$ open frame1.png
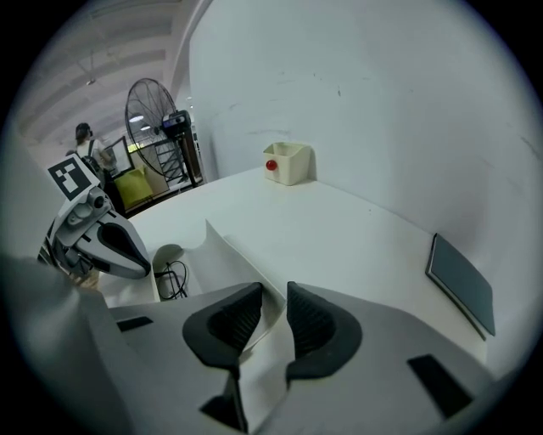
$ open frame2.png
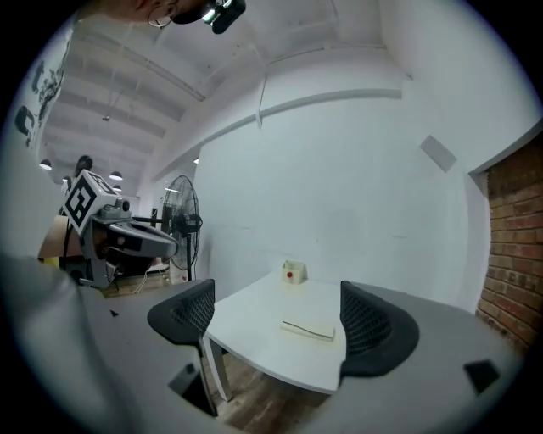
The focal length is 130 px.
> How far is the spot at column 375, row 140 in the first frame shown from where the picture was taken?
Approx. 0.229 m.
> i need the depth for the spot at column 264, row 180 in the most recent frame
Approx. 1.032 m.
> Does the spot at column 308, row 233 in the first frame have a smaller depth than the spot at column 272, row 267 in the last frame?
Yes.
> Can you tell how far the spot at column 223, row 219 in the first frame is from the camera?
Approx. 0.266 m.
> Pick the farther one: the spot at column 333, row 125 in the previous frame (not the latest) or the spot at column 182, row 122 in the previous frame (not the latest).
The spot at column 182, row 122 in the previous frame (not the latest).
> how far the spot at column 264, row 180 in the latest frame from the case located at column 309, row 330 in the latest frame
Approx. 0.991 m.
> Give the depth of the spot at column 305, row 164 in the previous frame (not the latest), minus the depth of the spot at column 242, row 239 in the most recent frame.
-0.696 m.
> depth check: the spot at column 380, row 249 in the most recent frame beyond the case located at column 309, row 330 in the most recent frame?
Yes.
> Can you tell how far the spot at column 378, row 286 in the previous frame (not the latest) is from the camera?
Approx. 0.136 m.
